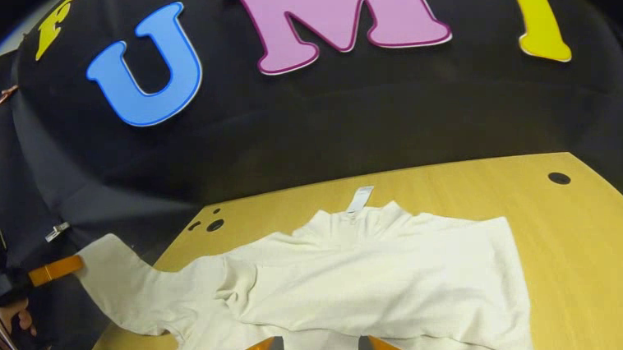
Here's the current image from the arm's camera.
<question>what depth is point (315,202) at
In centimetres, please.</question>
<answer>Approximately 62.6 cm.</answer>
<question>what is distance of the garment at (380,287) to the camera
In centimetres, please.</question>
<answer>It's about 28.9 cm away.</answer>
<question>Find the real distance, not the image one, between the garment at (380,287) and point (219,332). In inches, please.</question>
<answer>Just about 9.7 in.</answer>
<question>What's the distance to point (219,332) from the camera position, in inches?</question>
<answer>Around 11.9 in.</answer>
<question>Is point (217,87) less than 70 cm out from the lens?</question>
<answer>yes</answer>
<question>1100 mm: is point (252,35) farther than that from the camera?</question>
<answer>no</answer>
